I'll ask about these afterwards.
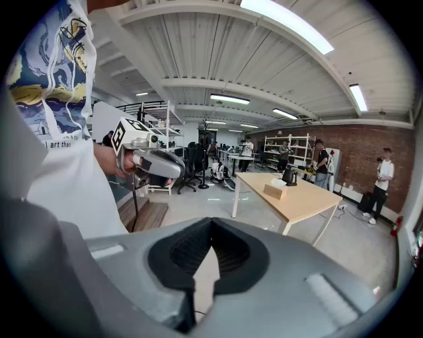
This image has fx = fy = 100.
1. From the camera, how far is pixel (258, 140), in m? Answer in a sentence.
That's 5.95 metres.
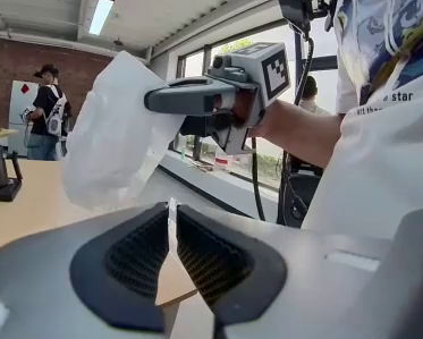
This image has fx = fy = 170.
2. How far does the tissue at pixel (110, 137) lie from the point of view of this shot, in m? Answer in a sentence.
Its depth is about 0.16 metres.
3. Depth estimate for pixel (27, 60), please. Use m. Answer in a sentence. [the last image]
The camera is 1.79 metres from pixel (27, 60).
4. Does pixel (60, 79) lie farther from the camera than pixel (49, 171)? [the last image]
yes
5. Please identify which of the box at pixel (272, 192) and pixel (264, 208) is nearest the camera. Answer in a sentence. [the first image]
Pretty sure it's the box at pixel (272, 192).
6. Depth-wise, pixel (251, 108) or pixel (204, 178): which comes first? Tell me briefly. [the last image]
Pixel (251, 108).
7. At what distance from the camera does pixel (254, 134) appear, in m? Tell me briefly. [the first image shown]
Around 5.89 metres.
